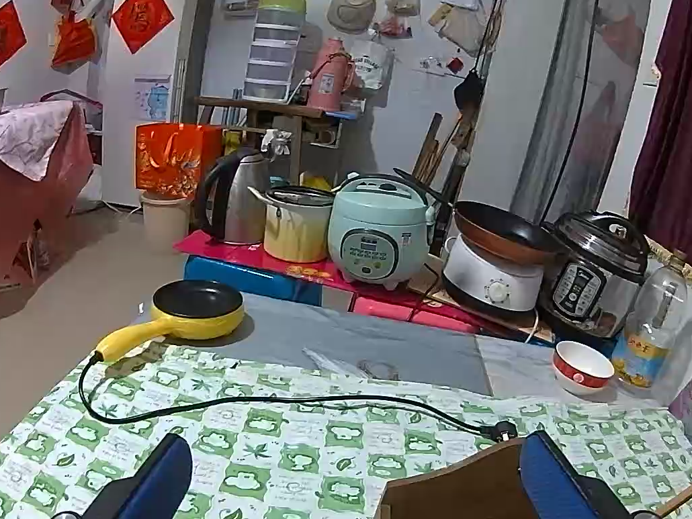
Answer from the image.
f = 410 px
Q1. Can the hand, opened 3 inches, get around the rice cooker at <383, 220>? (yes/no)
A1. No.

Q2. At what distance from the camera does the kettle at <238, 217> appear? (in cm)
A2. 92.7 centimeters.

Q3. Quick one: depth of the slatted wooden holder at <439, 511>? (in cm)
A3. 22.3 centimeters.

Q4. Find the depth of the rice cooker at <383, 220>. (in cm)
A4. 78.7 centimeters.

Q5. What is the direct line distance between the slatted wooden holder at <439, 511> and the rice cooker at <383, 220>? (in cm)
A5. 64.2 centimeters.

